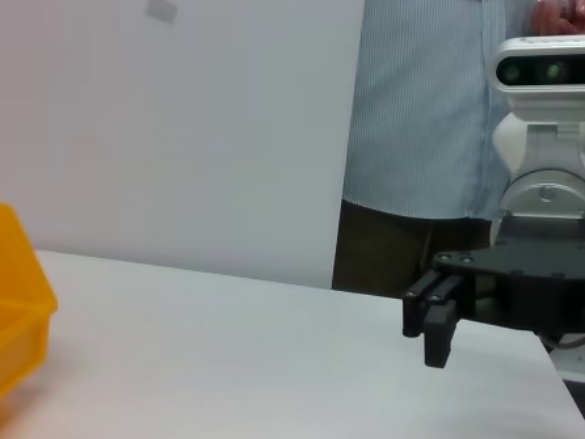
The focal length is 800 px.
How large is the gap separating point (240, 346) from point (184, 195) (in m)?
0.245

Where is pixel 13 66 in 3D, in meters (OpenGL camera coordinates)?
(-0.286, 0.158, -0.816)

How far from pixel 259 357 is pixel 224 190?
0.256 metres

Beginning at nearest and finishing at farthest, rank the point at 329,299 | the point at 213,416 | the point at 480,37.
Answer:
the point at 213,416 → the point at 329,299 → the point at 480,37

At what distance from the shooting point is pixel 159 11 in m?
0.796

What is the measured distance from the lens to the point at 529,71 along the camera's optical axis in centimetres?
47.3

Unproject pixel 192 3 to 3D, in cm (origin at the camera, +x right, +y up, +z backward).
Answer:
(-10.0, 21.7, -79.3)

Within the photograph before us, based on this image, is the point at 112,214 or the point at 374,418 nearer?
the point at 374,418

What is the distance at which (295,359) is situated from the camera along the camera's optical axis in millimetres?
623

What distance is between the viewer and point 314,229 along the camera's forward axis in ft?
2.763

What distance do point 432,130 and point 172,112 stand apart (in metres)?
0.368

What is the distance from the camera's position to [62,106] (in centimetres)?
82.3

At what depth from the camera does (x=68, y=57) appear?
81.1cm

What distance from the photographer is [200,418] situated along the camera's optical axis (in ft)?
1.684

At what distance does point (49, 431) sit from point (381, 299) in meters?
0.399

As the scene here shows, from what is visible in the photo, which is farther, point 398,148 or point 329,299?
point 398,148

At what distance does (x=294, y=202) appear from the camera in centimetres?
83.5

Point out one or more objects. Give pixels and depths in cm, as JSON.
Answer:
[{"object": "person", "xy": [459, 71], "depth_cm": 100.9}]
